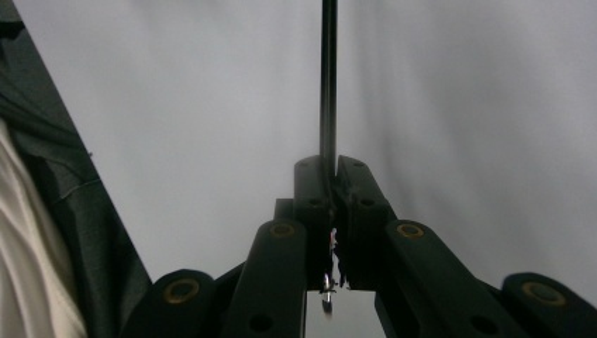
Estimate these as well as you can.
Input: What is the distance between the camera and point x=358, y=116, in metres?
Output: Close to 0.162 metres.
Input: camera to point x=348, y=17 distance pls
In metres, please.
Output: 0.160 metres.
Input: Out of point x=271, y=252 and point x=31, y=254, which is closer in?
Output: Point x=271, y=252.
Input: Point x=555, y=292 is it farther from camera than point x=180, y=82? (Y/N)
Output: N
